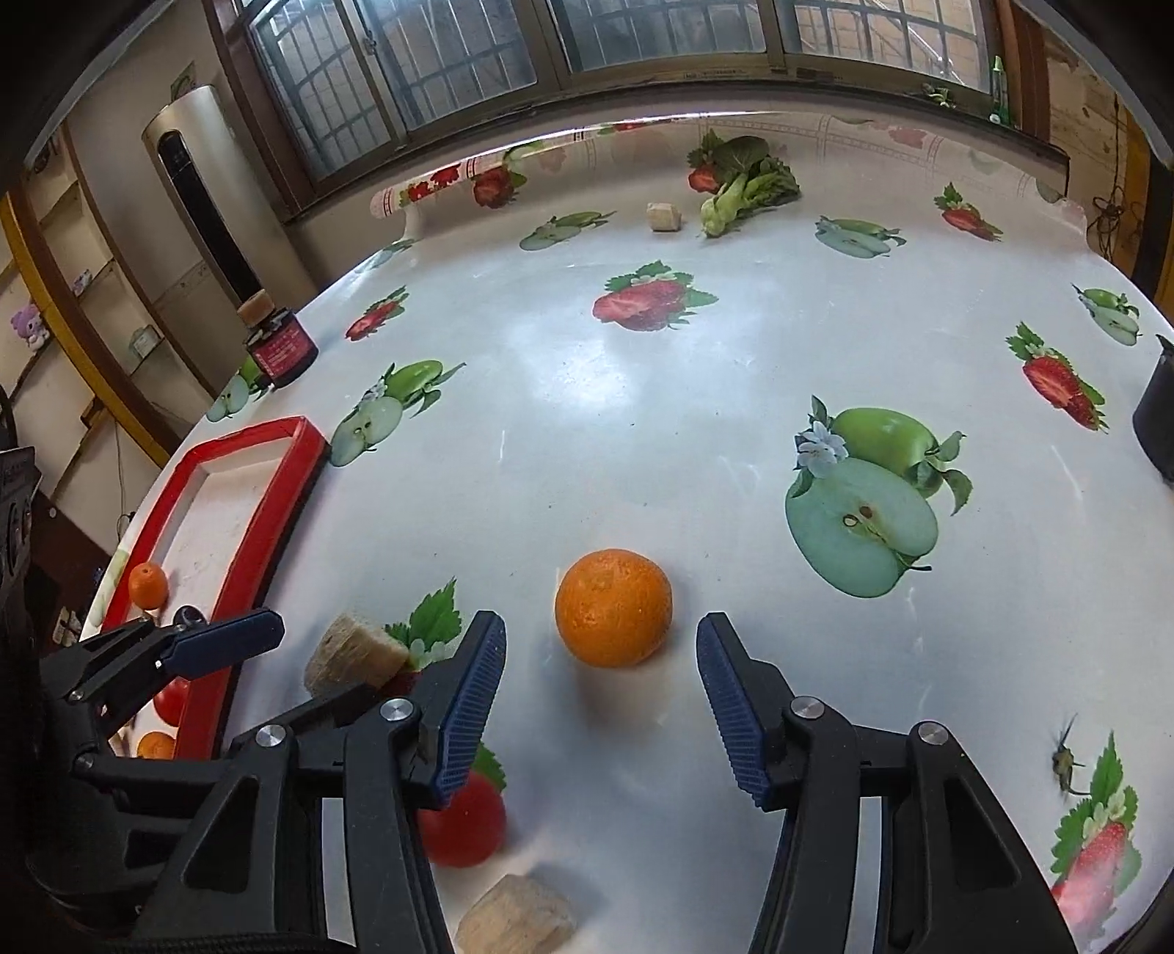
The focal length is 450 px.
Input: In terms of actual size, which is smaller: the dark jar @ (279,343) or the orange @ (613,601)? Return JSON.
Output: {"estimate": "orange"}
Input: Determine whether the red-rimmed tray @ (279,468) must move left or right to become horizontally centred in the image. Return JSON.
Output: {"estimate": "right"}
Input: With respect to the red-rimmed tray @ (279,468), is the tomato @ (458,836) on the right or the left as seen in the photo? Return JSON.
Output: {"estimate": "right"}
